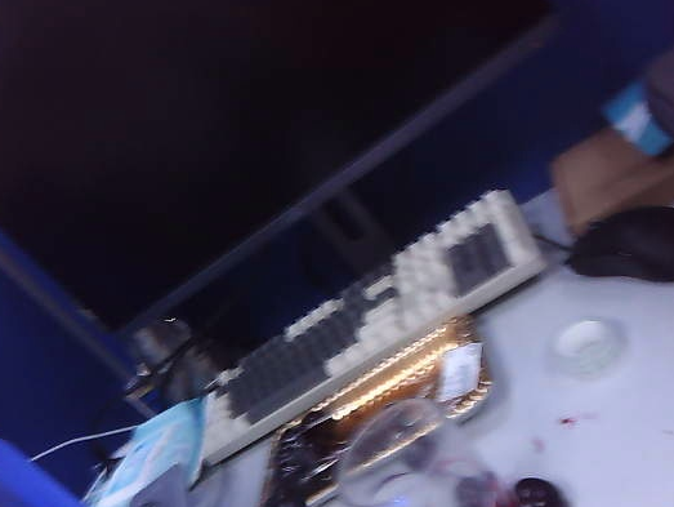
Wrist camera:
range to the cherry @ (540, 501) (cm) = 33.0
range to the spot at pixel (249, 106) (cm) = 57.9
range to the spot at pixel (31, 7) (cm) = 57.5
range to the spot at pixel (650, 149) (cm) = 52.3
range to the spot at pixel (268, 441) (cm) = 65.2
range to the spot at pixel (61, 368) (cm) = 84.9
